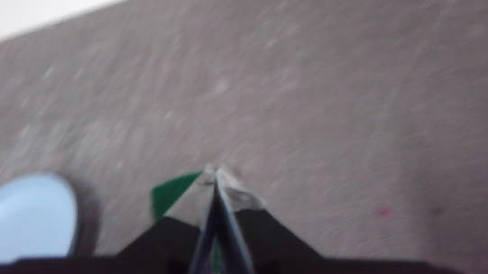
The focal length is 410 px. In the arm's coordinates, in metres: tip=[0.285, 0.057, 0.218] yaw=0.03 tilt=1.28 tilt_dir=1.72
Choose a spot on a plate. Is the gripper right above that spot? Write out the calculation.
Plate: pixel (5, 232)
Spot straight below the gripper: below the picture
Error right in the picture ≈ -0.327 m
Error up in the picture ≈ 0.175 m
Picture right, in the arm's axes = (cos(yaw), sin(yaw)) = (cos(0.03), sin(0.03)) = (1.000, 0.030)
Picture up, in the arm's axes = (-sin(yaw), cos(yaw)) = (-0.030, 1.000)
Move = error right × picture right + error up × picture up = -0.327 × (1.000, 0.030) + 0.175 × (-0.030, 1.000) = (-0.332, 0.165) m
Target = tip + move = (0.285, 0.057) + (-0.332, 0.165) = (-0.047, 0.222) m
Distance to move = √((-0.332)² + 0.165²) = 0.371 m
Lined up (within 0.02 m)? 0.371 ≥ 0.02, so no
